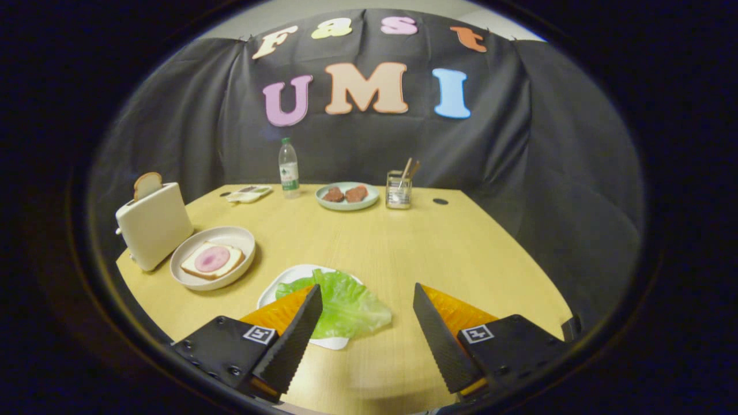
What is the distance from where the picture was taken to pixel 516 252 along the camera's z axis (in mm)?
359

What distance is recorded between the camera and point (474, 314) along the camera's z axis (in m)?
0.088

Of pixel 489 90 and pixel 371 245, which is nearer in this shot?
pixel 371 245

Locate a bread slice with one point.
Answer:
(147,184)

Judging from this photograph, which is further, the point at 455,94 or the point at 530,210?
the point at 530,210

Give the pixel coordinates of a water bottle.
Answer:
[288, 168]

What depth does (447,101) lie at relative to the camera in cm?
67.9

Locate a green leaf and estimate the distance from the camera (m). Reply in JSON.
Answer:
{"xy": [346, 305], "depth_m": 0.223}

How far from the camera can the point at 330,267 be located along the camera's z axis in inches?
13.03

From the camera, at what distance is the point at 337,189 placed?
2.210 feet

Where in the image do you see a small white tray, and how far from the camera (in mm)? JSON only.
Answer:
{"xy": [288, 276], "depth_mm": 287}

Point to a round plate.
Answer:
(190, 275)

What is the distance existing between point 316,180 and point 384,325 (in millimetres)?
876

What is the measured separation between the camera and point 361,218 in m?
0.512

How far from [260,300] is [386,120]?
0.875 metres

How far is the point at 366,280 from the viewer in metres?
0.304

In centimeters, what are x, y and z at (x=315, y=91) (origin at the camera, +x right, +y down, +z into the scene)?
(-28.9, -69.8, 70.6)

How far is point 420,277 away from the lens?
1.017 feet

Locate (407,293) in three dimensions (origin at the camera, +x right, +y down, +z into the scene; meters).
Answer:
(0.054, 0.144, 0.274)

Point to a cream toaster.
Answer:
(154, 226)

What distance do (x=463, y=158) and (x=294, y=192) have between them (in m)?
0.744

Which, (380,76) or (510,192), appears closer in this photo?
(380,76)

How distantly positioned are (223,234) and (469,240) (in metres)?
0.603
